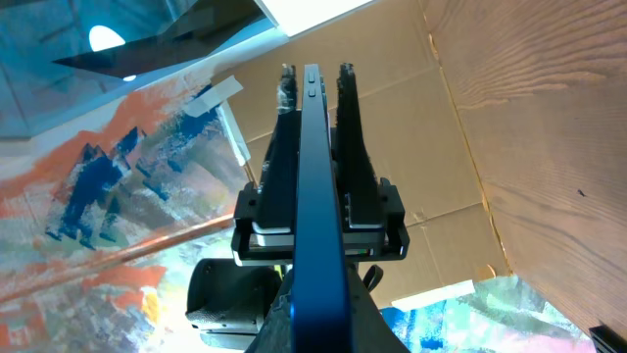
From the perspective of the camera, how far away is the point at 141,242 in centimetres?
95.0

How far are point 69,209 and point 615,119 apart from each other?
1240 mm

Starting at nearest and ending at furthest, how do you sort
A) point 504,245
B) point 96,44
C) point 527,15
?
1. point 527,15
2. point 96,44
3. point 504,245

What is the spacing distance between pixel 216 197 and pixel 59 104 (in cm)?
48.7

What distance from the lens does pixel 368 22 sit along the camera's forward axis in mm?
831

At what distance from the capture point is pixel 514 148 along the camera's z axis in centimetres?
58.1

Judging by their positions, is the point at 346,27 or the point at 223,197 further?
the point at 223,197

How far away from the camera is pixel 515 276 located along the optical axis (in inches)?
35.16

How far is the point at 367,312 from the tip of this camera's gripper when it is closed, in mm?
29

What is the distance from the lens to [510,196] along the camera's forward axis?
67.6 cm

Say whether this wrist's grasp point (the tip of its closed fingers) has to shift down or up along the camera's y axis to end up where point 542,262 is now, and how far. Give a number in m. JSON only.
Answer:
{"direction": "down", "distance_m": 0.142}

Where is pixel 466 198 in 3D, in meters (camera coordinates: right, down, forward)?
(0.425, 0.064, 0.863)

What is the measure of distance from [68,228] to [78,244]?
5.8 cm

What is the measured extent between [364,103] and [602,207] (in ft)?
1.855

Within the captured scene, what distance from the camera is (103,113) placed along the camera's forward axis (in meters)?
0.920

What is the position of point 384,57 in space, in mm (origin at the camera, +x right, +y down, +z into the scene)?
(195, -311, 839)

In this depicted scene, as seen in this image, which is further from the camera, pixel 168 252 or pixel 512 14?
pixel 168 252

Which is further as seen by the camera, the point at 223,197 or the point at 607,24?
the point at 223,197

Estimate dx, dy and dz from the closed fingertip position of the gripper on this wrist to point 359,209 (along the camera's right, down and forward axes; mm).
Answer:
(22, -19, 51)

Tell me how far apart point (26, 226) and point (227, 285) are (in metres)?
1.108

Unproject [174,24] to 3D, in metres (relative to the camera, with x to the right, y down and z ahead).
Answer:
(-0.317, -0.353, 0.738)

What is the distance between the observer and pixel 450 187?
2.842ft

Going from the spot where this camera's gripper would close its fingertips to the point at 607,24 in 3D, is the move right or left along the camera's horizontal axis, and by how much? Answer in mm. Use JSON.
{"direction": "right", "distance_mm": 283}

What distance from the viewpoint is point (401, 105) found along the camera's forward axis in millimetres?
851

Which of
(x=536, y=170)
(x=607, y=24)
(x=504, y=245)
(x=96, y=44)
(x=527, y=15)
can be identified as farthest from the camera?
(x=504, y=245)

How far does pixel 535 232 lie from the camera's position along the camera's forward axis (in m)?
0.620

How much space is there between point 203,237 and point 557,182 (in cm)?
83.8
